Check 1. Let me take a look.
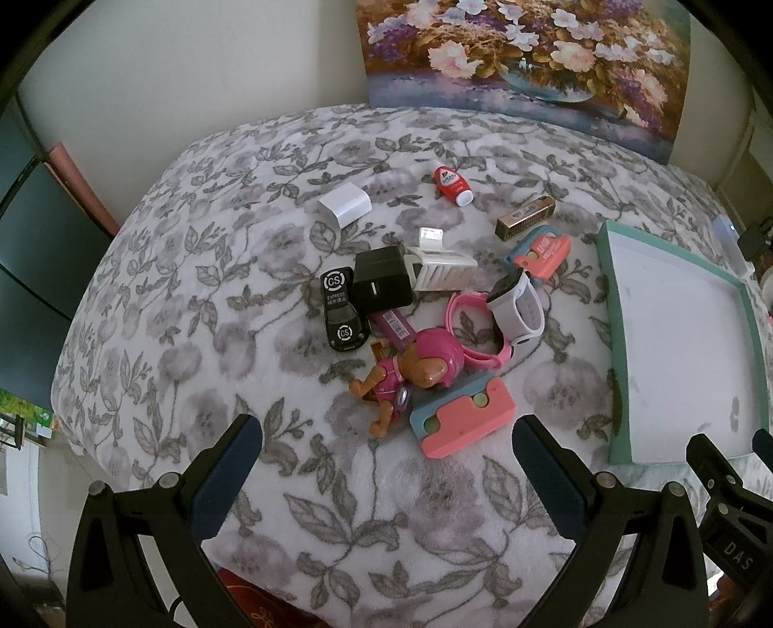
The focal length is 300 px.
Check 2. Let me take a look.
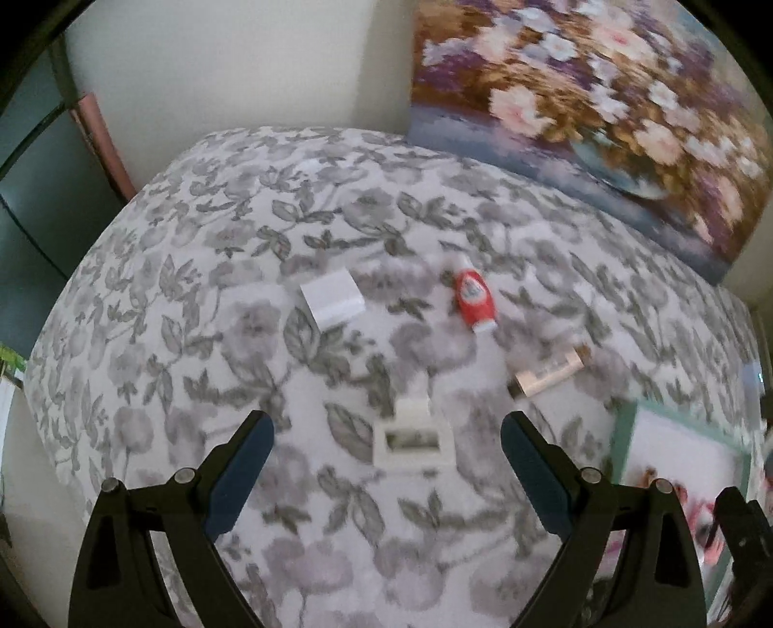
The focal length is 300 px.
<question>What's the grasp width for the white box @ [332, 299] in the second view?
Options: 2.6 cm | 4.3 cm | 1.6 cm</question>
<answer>4.3 cm</answer>
